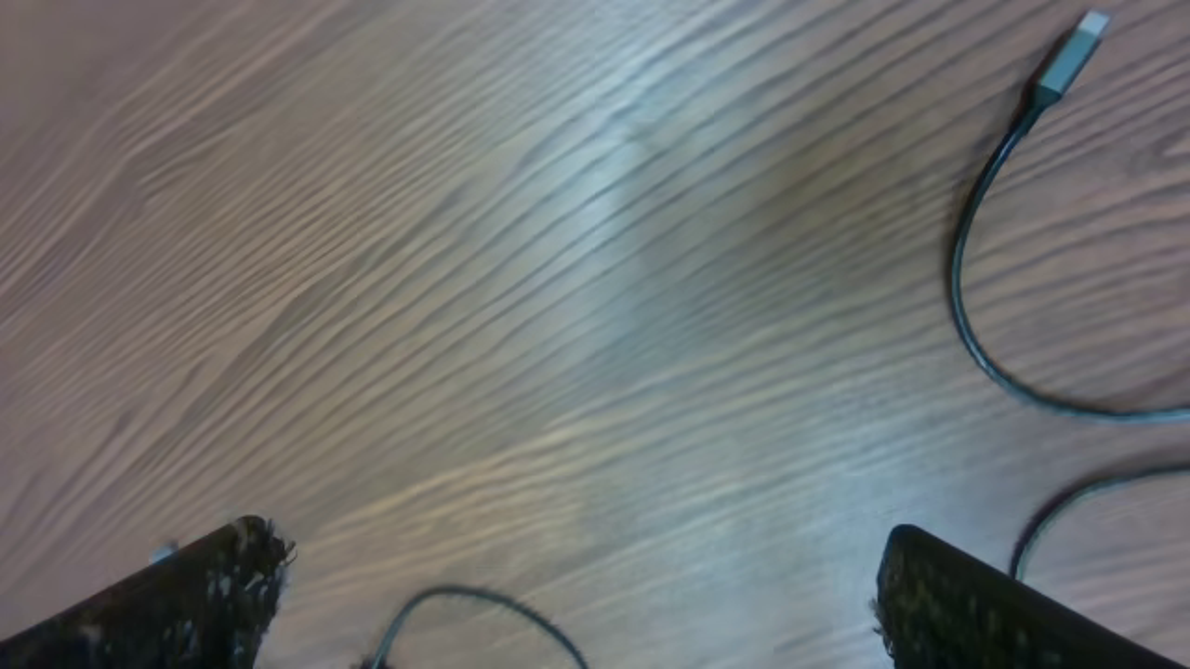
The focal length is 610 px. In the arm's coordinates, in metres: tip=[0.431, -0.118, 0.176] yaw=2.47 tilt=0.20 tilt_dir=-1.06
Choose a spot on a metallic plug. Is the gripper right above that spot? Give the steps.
Metallic plug: at (1075, 52)
Where the gripper would land: (671, 269)
Error right in the picture ≈ 0.134 m
Error up in the picture ≈ 0.085 m
Picture right, in the arm's axes = (cos(yaw), sin(yaw)) = (cos(2.47), sin(2.47)) = (-0.783, 0.622)
Picture up, in the arm's axes = (-sin(yaw), cos(yaw)) = (-0.622, -0.783)
Move = error right * picture right + error up * picture up = 0.134 * (-0.783, 0.622) + 0.085 * (-0.622, -0.783) = (-0.158, 0.017) m
New position = tip + move = (0.431, -0.118) + (-0.158, 0.017) = (0.273, -0.101) m
Length of the move = sqrt((-0.158)^2 + 0.017^2) = 0.159 m
Lined up (within 0.02 m)? 0.159 >= 0.02, so no
